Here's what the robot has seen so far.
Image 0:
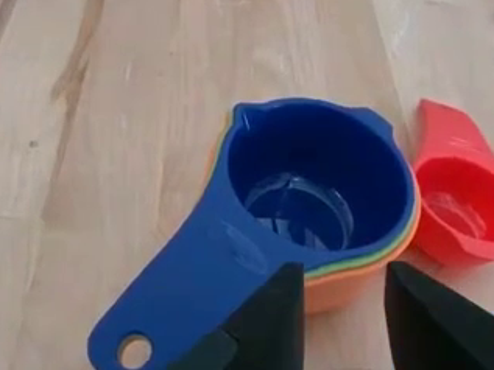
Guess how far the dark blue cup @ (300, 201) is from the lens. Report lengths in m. 0.223 m
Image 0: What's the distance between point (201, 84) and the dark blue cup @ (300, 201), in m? 0.104 m
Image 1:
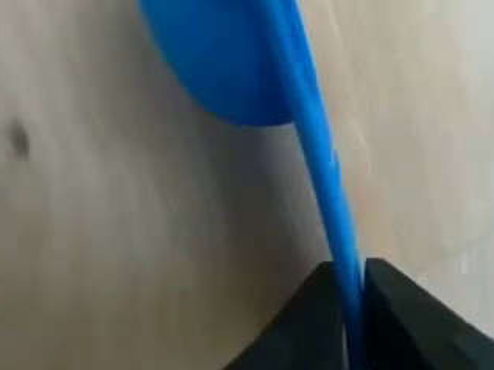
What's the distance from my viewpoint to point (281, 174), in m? 0.104 m
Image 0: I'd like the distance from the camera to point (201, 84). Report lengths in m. 0.289 m
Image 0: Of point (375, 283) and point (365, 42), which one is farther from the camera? point (365, 42)
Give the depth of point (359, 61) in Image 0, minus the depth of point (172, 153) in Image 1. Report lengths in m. 0.235 m
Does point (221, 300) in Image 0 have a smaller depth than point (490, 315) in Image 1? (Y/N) N
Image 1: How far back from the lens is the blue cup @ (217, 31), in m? 0.079 m
